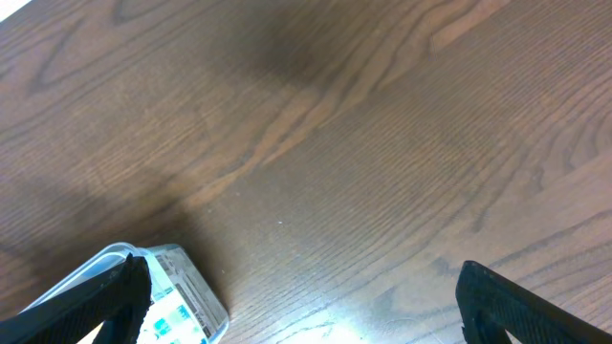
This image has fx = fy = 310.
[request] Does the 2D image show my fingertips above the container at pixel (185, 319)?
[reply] Yes.
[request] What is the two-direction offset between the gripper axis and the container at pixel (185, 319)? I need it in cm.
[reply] To aim the arm at the container, jog it 10.5 centimetres to the left and 16.4 centimetres down.
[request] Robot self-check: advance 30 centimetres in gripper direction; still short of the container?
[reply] no
